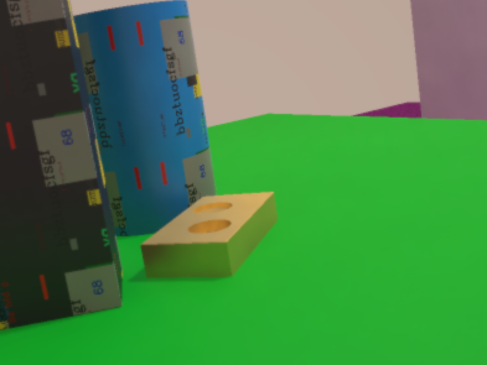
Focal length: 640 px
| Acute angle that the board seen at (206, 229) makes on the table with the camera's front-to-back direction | 19 degrees |
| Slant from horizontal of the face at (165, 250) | 88 degrees |
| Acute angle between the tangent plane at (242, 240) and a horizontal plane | 90 degrees |
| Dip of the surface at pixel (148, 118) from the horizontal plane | 90 degrees |
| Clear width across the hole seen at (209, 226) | 24 millimetres |
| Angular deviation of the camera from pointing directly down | 78 degrees |
